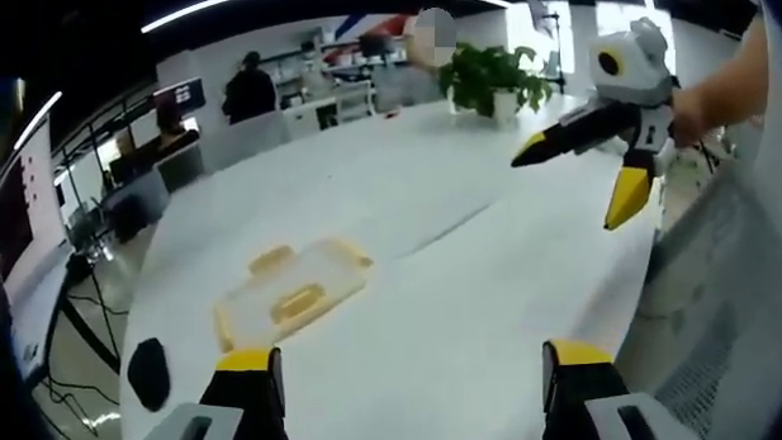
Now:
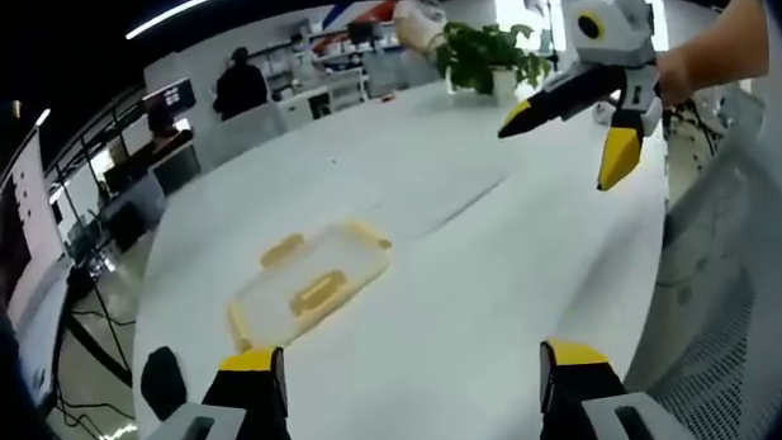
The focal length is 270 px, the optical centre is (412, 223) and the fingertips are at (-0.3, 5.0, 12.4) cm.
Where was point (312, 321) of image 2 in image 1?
[291, 328]
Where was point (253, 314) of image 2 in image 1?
[236, 317]
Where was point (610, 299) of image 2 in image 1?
[590, 328]
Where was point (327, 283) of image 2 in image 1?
[306, 295]
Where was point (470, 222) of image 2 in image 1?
[455, 245]
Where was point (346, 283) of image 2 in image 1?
[325, 296]
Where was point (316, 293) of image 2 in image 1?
[295, 303]
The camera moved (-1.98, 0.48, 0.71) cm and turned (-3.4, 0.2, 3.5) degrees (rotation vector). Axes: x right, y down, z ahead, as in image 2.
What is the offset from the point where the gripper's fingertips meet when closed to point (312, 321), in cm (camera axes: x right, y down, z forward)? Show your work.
In image 1: (291, 328)
Lens distortion: too large to triangulate
Depth ≈ 22.7 cm
Right of the camera ≈ -9.3 cm
Down from the camera ≈ 9.1 cm
Offset = (right, down, depth) − fingertips = (-9.3, 9.1, 22.7) − (-0.3, 5.0, 12.4) = (-9.0, 4.1, 10.3) cm
Would closing now pinch that exact spot? no
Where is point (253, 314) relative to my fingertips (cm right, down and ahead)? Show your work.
In image 1: (236, 317)
Lens distortion: too large to triangulate
Depth ≈ 25.3 cm
Right of the camera ≈ -17.8 cm
Down from the camera ≈ 10.2 cm
Offset = (right, down, depth) − fingertips = (-17.8, 10.2, 25.3) − (-0.3, 5.0, 12.4) = (-17.5, 5.2, 12.9) cm
Would closing now pinch that exact spot? no
